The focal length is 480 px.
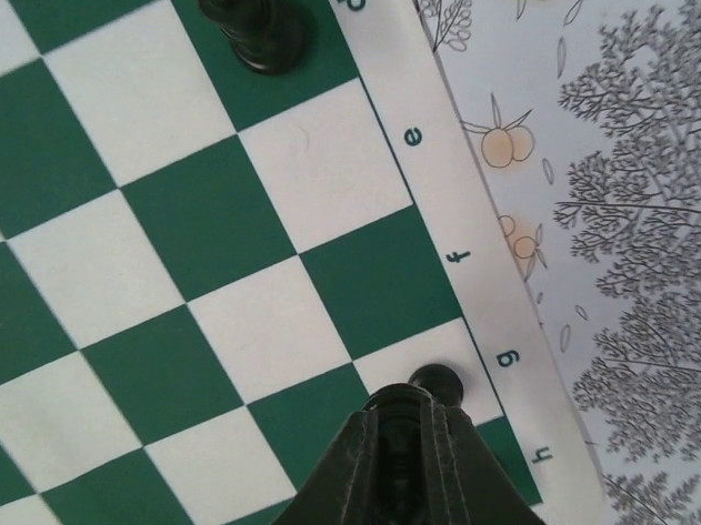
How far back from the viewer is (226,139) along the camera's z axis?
0.441 ft

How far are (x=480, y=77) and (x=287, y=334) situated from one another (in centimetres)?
9.3

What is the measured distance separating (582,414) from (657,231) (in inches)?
2.49

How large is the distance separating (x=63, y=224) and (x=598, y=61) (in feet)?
0.511

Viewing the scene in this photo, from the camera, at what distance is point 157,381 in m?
0.153

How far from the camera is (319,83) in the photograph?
12.9 centimetres

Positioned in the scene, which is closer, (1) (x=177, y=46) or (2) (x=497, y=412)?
(1) (x=177, y=46)

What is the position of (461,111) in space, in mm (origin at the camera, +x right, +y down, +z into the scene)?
(31, -42, 129)

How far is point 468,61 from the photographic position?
0.414 feet

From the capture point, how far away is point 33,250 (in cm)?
14.5

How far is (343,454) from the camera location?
7.2 cm

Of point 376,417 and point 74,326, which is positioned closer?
point 376,417

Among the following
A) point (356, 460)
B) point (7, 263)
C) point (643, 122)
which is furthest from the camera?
point (7, 263)

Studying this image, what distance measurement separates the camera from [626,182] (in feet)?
0.429

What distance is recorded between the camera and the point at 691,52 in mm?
121

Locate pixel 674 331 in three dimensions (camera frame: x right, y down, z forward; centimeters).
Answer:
(10.3, 2.2, 14.0)

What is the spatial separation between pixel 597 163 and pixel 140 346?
146mm

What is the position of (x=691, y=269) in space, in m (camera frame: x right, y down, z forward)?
(0.105, 0.002, 0.135)

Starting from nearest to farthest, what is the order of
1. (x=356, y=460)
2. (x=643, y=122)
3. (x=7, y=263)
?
(x=356, y=460) < (x=643, y=122) < (x=7, y=263)

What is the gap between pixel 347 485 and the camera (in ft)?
0.208

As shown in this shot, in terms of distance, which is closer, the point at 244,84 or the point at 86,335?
the point at 244,84

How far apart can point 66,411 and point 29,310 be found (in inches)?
1.33

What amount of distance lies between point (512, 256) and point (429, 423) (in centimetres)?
7.1
